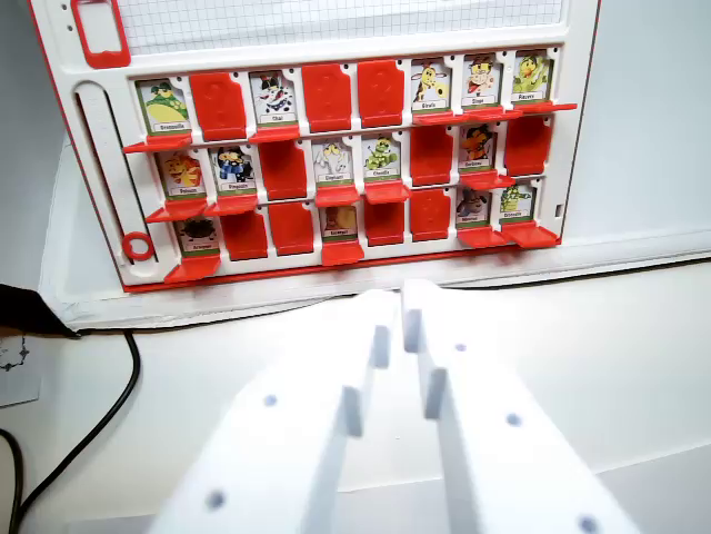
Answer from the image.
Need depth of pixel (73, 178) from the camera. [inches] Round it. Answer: I'd say 13 inches.
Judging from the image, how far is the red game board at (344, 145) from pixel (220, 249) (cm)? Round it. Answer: Best guess: 11 centimetres.
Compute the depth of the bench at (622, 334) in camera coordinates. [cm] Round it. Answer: 27 centimetres.
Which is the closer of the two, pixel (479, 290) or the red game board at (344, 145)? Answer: The red game board at (344, 145).
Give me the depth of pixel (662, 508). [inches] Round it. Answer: Somewhere near 8 inches.
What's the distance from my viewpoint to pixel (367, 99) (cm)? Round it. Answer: 23 centimetres from the camera.
